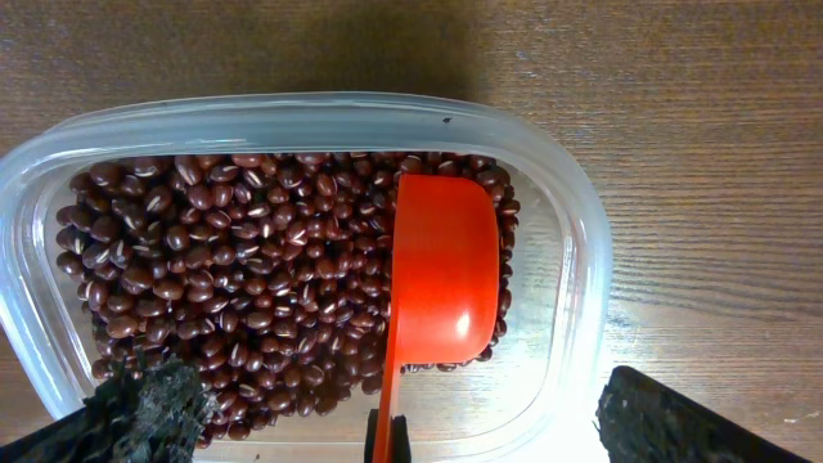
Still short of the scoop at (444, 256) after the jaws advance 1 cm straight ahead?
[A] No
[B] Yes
[B] Yes
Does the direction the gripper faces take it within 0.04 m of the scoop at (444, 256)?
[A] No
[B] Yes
[B] Yes
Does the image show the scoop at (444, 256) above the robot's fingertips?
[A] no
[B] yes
[B] yes
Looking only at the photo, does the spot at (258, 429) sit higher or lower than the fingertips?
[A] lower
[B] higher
[A] lower
